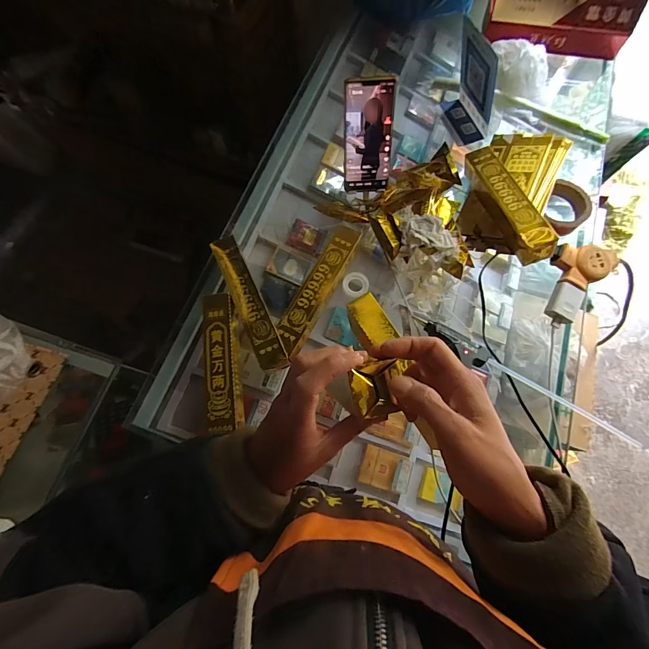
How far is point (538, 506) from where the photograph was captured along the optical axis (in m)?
0.226

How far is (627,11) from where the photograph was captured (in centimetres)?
59.9

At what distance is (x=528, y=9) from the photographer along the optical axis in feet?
2.057

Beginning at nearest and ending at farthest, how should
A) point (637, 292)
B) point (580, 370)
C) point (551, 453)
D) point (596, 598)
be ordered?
point (596, 598) → point (551, 453) → point (580, 370) → point (637, 292)

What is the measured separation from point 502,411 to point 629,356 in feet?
3.574

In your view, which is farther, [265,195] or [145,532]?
[265,195]

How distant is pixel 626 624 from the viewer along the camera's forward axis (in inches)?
8.42

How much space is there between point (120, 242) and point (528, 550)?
175.3 centimetres

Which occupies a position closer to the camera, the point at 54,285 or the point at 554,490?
the point at 554,490

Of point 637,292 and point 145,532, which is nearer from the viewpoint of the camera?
point 145,532

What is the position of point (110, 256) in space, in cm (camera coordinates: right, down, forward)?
(-97.0, -30.7, 149.2)

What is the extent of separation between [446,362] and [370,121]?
0.403 meters

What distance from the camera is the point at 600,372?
1341 mm

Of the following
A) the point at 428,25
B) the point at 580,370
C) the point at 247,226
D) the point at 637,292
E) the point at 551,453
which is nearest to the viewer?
the point at 551,453

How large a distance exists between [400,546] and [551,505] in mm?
107

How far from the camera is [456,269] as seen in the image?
0.524 m

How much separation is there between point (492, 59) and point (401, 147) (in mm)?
258

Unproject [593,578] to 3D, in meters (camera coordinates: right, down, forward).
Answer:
(0.171, 0.161, 0.209)

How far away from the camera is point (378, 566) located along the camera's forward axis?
0.199m

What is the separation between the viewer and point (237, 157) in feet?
3.787

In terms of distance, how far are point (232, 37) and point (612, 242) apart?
155.1 cm

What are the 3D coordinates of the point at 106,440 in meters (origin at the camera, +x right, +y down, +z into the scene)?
(-0.458, 0.245, 0.691)

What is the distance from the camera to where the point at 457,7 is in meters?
0.686
